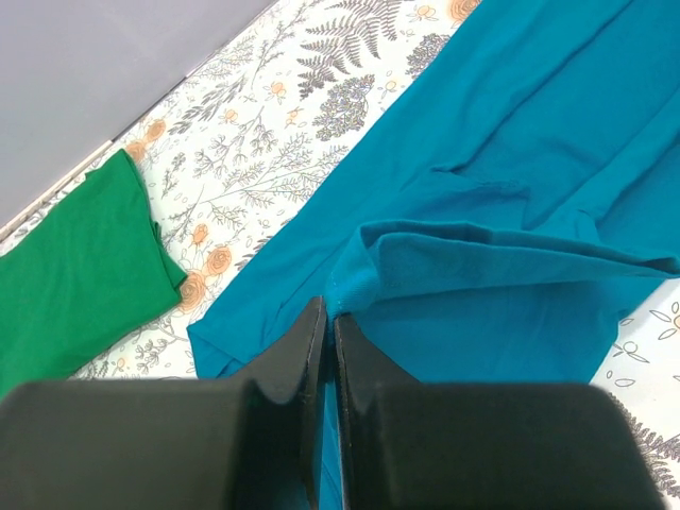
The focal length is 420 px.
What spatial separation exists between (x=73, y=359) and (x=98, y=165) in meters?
0.238

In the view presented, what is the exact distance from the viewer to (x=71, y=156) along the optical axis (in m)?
0.524

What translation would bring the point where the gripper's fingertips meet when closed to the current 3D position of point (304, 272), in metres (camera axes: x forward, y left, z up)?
(0.187, 0.021, 0.007)

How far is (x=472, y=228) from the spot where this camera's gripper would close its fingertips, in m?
0.077

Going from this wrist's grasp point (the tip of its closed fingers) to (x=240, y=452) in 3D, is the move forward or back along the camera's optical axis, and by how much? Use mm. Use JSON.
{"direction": "back", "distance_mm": 118}

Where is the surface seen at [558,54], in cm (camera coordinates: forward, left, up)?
(30.8, -17.0, 15.3)

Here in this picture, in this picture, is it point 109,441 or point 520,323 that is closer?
point 109,441

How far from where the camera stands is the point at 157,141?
1.541 ft

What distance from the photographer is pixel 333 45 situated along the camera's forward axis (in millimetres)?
408

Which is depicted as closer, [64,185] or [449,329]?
[449,329]

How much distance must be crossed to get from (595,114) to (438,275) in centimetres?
20.3

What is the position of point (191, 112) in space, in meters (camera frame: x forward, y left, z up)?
(0.462, 0.156, 0.163)

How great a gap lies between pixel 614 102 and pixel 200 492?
13.79 inches

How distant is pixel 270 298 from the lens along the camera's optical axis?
0.339 m

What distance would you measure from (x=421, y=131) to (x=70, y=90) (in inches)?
15.68

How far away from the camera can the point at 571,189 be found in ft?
0.915

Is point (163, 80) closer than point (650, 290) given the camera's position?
No

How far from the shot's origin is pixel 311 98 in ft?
1.304

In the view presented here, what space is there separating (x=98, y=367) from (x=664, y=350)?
0.454 m

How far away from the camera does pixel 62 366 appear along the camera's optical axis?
0.393 m

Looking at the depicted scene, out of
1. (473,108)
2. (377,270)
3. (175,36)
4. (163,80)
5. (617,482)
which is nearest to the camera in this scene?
(617,482)

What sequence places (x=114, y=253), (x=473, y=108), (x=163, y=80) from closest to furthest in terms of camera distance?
1. (x=473, y=108)
2. (x=114, y=253)
3. (x=163, y=80)

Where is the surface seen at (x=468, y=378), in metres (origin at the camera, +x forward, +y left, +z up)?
(0.254, -0.083, -0.073)

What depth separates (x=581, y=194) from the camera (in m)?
0.267

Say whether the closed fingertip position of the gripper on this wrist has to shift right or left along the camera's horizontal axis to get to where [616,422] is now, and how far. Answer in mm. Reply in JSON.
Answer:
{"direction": "right", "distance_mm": 23}

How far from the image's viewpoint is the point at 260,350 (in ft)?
1.081

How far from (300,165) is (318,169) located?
20 millimetres
